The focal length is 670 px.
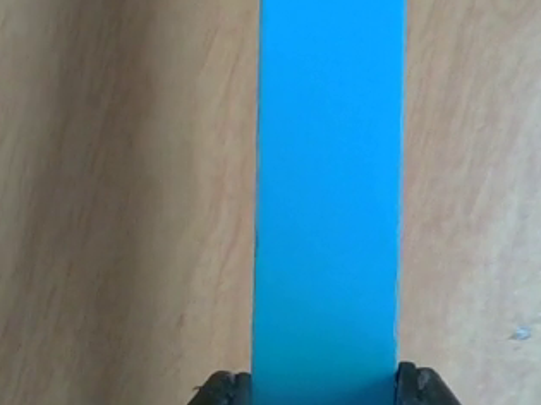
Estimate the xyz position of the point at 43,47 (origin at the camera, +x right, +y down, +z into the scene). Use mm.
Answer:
(-63, -44, 191)

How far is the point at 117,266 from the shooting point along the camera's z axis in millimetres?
194

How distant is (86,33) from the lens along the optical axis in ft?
0.626

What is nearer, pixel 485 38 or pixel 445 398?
pixel 445 398

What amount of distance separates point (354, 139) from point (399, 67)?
0.011 metres

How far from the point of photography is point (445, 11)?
190mm

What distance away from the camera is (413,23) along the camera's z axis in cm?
19.0

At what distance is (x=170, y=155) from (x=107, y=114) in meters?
0.021

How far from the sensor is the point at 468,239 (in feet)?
0.634

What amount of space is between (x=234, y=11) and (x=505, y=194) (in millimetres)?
95

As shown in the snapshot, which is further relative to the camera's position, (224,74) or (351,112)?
(224,74)

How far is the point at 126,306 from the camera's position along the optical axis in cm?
19.4

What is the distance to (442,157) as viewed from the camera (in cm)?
19.2

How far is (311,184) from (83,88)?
0.404ft

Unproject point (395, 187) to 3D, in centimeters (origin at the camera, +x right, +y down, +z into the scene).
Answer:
(1.6, -0.2, 8.7)

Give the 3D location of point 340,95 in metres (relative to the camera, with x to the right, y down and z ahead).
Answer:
(0.009, -0.014, 0.087)

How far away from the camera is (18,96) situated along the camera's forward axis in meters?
0.192

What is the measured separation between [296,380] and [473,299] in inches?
4.77

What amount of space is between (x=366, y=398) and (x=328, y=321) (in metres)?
0.011

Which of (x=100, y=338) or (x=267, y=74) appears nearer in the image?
(x=267, y=74)

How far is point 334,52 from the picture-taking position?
0.286 ft
